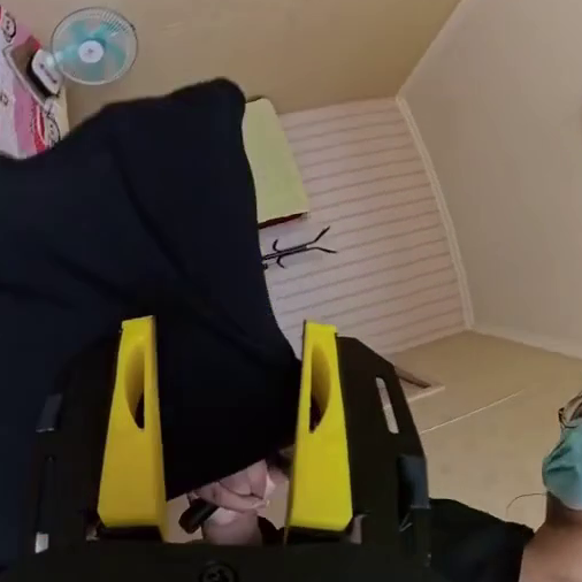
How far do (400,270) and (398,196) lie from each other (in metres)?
0.558

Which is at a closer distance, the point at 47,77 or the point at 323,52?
the point at 47,77

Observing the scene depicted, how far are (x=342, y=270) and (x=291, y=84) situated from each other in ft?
4.165

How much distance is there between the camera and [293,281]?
2161 millimetres

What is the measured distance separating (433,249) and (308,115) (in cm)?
135.2

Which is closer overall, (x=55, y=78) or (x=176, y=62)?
(x=55, y=78)

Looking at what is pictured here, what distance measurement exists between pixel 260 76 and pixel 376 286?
5.114 ft

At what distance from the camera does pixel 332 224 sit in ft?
7.327

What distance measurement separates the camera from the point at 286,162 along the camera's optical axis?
1906 mm

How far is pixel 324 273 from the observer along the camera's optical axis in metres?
2.209

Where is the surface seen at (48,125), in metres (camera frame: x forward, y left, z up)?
(0.804, 0.770, 0.580)

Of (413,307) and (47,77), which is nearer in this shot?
(47,77)

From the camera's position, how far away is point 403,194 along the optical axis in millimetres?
2363

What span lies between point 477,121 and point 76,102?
220.7cm

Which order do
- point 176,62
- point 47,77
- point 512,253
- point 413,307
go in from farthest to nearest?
point 413,307, point 512,253, point 176,62, point 47,77

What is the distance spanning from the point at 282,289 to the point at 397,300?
2.839 feet

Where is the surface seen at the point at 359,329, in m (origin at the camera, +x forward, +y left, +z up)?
(2.260, -0.485, -0.264)

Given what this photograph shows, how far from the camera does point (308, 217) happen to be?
85.19 inches

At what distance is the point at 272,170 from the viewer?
6.181 ft

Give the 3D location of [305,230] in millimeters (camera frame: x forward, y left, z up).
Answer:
(2139, -99, 398)

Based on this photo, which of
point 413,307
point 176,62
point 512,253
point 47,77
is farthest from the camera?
point 413,307

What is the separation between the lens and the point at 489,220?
195.6 cm

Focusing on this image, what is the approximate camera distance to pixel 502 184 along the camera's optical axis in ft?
5.604
